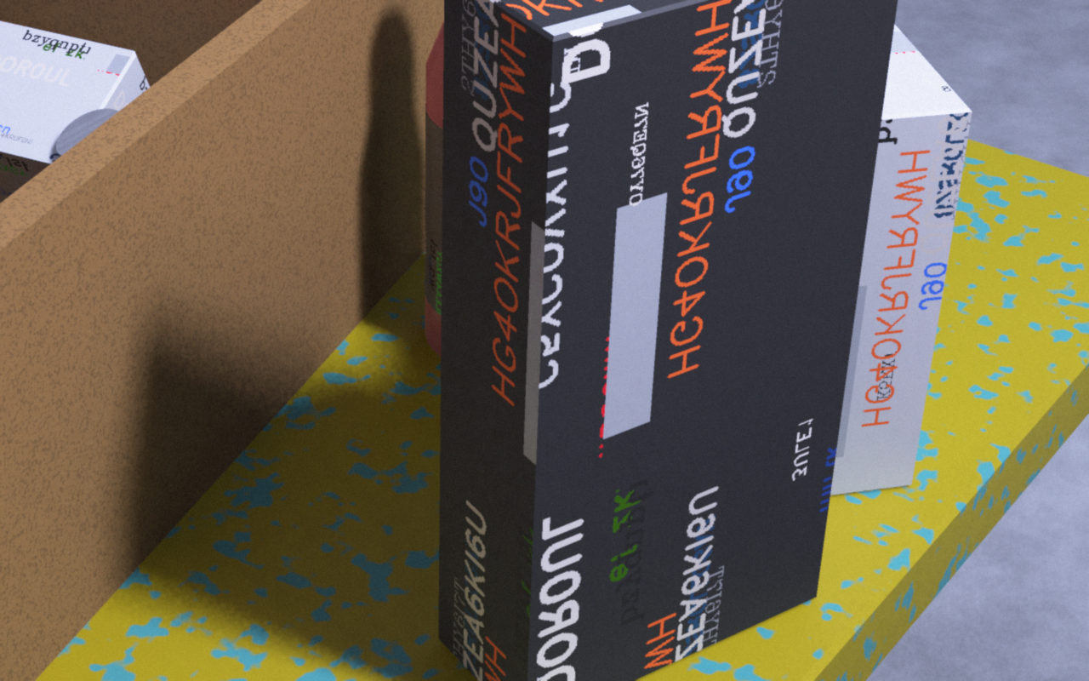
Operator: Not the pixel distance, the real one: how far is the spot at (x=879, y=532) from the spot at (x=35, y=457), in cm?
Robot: 23.0 centimeters
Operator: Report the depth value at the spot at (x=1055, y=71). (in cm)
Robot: 228.8 centimeters
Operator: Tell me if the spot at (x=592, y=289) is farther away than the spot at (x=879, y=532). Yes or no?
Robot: No
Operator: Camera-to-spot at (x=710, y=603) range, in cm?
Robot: 53.4 centimeters
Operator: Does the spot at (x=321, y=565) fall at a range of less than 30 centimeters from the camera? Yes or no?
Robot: No
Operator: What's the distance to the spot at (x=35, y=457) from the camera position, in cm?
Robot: 49.9 centimeters
